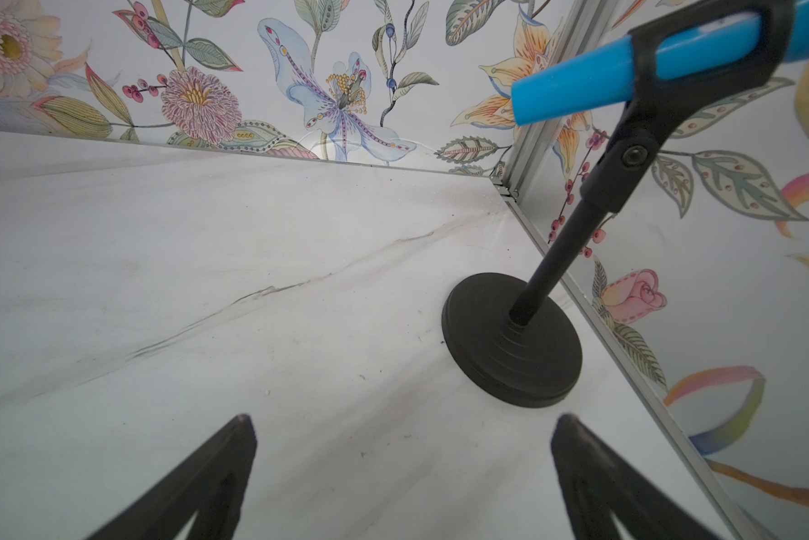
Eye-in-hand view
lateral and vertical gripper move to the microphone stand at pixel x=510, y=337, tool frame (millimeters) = right: 84, down: 70
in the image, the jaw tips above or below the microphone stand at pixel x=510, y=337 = below
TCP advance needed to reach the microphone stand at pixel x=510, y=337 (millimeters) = 128
